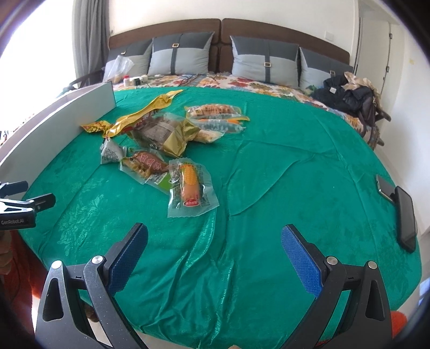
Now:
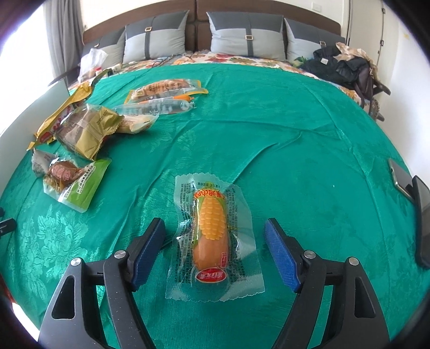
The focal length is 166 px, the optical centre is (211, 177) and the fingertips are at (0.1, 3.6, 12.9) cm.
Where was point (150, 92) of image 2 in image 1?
[206, 112]
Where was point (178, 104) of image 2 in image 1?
[233, 127]
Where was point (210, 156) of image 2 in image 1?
[262, 165]
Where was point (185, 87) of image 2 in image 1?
[233, 113]
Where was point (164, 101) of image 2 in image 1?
[221, 122]
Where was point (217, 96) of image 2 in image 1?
[256, 123]
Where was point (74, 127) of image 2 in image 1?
[161, 129]
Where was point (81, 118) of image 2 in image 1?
[167, 123]
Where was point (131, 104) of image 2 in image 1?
[192, 119]
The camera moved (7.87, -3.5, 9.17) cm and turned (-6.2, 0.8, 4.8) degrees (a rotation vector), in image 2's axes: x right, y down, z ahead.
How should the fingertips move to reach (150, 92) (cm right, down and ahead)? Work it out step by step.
In image 1: (206, 112)
Lens distortion: too large to triangulate
Depth ≈ 25.3 cm
Right of the camera ≈ -10.9 cm
Down from the camera ≈ -15.3 cm
Offset = (right, down, depth) − fingertips = (-10.9, -15.3, 25.3) − (0.1, 3.6, 12.9) = (-11.0, -18.9, 12.4) cm
Would the fingertips close on that exact spot? no
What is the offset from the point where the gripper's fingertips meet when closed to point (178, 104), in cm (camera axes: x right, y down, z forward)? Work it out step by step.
In image 1: (233, 127)
Lens distortion: too large to triangulate
Depth ≈ 22.4 cm
Right of the camera ≈ -4.9 cm
Down from the camera ≈ -10.7 cm
Offset = (right, down, depth) − fingertips = (-4.9, -10.7, 22.4) − (0.1, 3.6, 12.9) = (-5.0, -14.3, 9.5) cm
Would the fingertips close on that exact spot? no
